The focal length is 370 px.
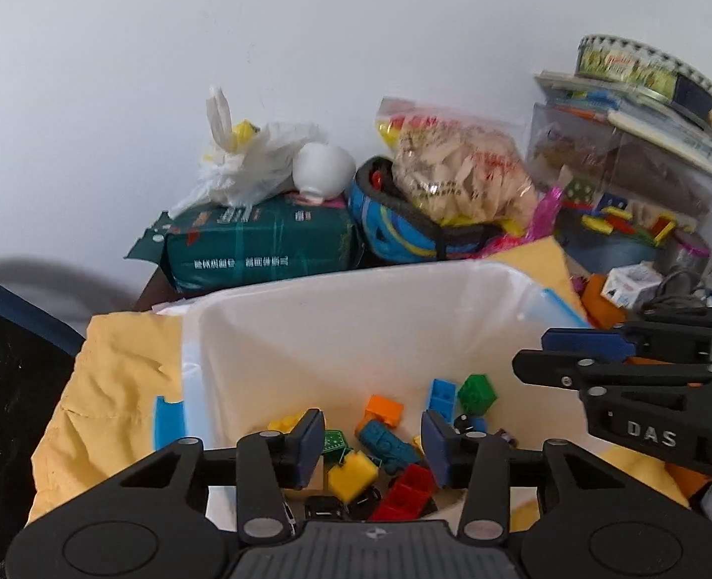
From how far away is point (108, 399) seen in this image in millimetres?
271

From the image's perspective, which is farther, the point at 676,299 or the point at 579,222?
the point at 579,222

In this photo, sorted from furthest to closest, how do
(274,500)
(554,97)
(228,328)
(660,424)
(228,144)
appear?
(554,97) → (228,144) → (228,328) → (660,424) → (274,500)

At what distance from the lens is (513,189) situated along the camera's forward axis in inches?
19.20

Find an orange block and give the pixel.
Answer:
(385,410)

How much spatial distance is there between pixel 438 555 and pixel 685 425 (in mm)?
95

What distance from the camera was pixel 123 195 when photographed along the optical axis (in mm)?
588

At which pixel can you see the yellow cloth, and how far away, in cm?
(118, 368), 29.7 cm

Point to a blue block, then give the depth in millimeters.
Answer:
(441, 398), 326 millimeters

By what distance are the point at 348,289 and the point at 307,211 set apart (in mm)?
289

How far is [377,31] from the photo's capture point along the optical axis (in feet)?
1.649

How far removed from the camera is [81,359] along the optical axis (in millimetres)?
308

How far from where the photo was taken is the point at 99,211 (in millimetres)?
591

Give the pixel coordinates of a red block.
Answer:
(408, 493)

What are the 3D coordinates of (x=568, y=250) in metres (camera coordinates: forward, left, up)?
(0.582, -0.373, 0.079)

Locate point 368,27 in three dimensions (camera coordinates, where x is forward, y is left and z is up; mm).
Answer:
(496, -14, 429)

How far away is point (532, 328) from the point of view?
28.3 centimetres

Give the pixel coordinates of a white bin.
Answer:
[372, 297]

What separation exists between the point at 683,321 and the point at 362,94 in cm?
56.6

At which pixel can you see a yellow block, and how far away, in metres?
(350,474), 0.242 metres

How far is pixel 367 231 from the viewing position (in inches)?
20.98

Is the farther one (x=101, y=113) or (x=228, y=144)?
(x=101, y=113)

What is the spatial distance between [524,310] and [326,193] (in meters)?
0.348
